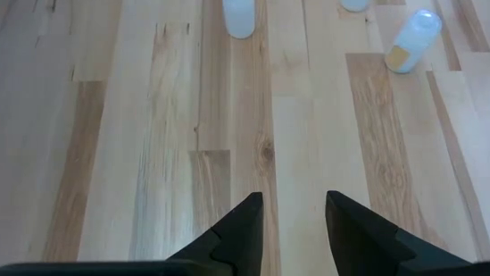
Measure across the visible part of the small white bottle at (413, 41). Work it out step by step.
Physical size ~ 3.0 cm
Edges: (399, 32), (424, 49)
Size in the image = sqrt((424 - 399)**2 + (49 - 32)**2) = 30 px
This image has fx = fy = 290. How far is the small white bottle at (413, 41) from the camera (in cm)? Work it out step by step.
Distance = focal length * physical size / size in the image = 290 * 3.0 / 30 = 29.0 cm
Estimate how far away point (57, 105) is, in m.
0.30
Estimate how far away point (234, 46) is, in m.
0.33
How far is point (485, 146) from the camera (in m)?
0.30
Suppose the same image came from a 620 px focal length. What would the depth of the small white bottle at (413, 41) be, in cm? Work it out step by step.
Distance = focal length * physical size / size in the image = 620 * 3.0 / 30 = 62.0 cm
